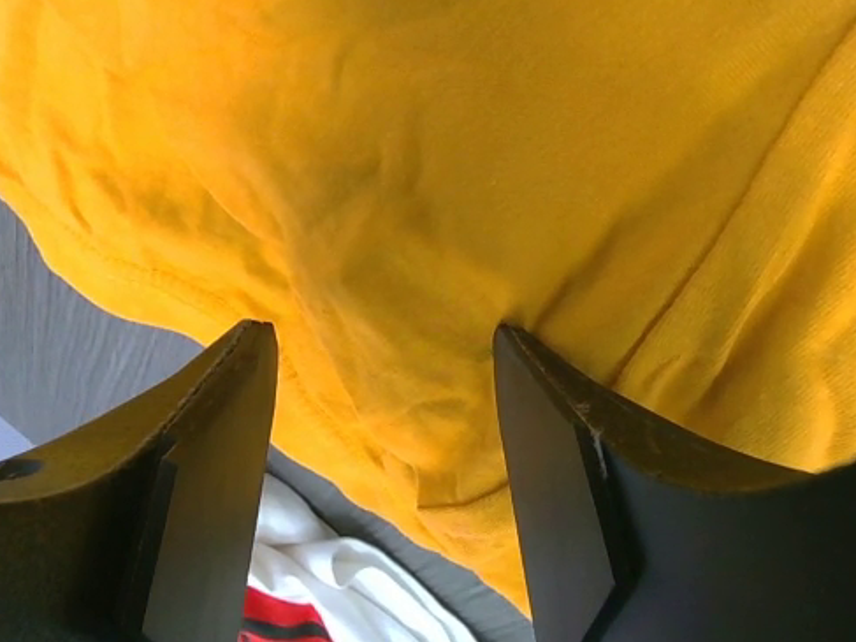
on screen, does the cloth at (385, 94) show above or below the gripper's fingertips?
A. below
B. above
B
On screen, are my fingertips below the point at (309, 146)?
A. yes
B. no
A
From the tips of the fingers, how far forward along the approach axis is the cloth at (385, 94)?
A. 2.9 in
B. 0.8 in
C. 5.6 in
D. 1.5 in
B
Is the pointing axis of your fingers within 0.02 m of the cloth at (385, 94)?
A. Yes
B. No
B
